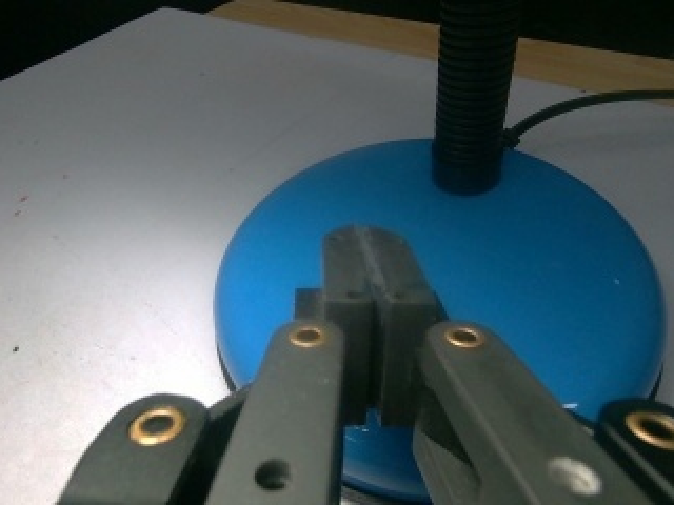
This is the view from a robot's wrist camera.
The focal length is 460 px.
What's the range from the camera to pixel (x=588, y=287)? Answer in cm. 13.0 cm
